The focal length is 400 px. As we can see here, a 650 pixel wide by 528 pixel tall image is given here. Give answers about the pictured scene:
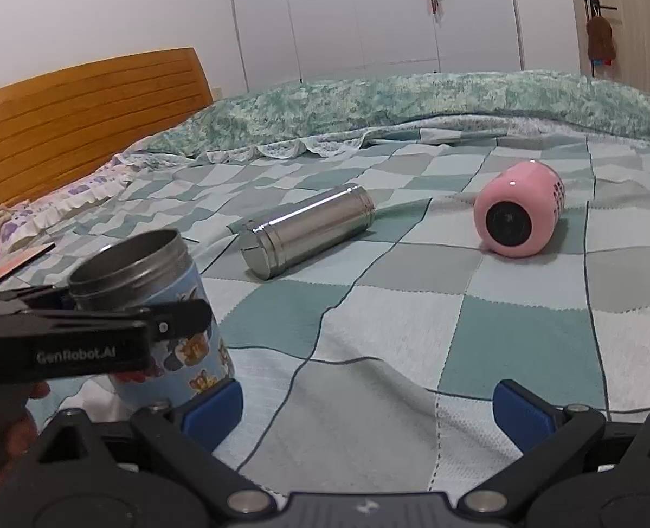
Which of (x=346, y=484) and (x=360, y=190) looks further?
(x=360, y=190)

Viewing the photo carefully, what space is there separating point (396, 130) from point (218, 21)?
195.6cm

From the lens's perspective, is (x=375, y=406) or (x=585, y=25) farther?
(x=585, y=25)

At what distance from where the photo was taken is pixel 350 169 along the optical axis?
741mm

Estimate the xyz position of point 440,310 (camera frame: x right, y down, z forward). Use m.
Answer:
(0.085, 0.034, 0.288)

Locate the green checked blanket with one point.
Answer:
[477, 330]

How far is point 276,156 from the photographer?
1.007 meters

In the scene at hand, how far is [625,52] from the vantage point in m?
1.337

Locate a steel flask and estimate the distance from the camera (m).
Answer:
(309,230), 0.420 m

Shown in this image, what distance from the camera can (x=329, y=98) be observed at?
1154mm

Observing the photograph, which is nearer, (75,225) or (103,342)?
(103,342)

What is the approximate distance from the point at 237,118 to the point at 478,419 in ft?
4.219

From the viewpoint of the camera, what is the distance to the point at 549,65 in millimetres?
1577

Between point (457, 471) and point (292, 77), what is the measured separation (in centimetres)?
249.5

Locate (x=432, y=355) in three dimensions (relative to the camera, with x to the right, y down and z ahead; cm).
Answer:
(6.9, 5.8, 24.7)

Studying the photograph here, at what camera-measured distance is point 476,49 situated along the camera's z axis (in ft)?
5.658

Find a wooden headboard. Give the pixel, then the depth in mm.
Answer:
[43, 124], 1277 mm

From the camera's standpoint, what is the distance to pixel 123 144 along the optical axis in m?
1.651

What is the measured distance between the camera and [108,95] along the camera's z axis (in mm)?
1547

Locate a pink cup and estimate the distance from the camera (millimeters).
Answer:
(520, 217), 332 millimeters

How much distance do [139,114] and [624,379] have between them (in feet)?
6.679
